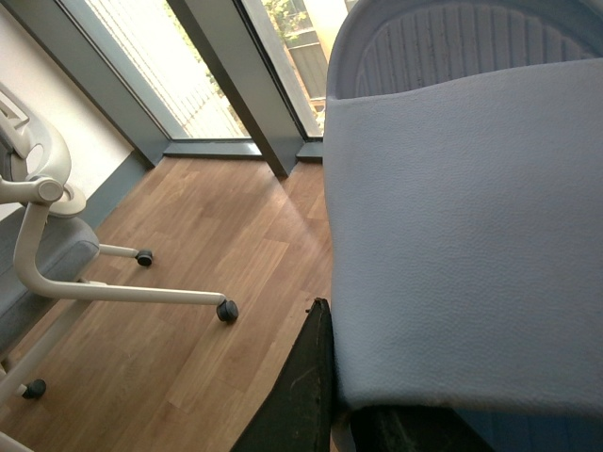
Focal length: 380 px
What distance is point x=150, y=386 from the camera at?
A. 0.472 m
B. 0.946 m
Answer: B
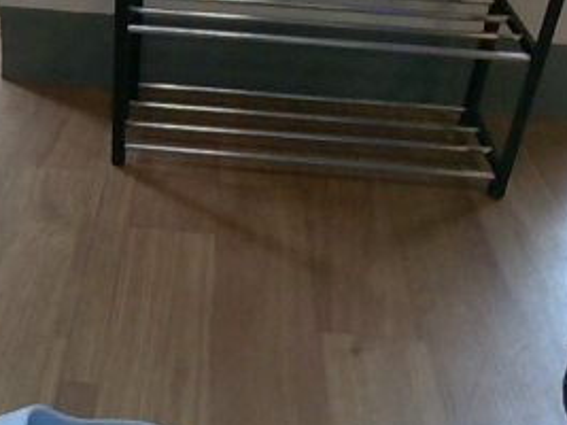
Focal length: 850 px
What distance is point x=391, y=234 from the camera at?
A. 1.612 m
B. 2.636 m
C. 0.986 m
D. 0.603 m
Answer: C
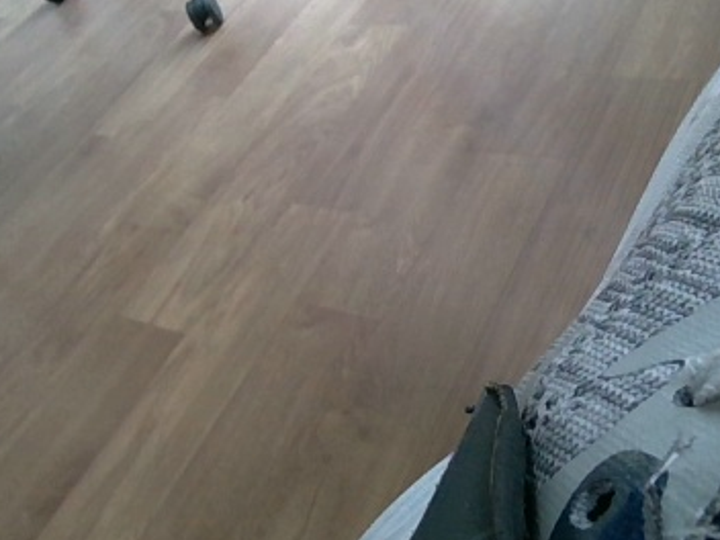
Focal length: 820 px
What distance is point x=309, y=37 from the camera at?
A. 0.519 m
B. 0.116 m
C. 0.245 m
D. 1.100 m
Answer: D
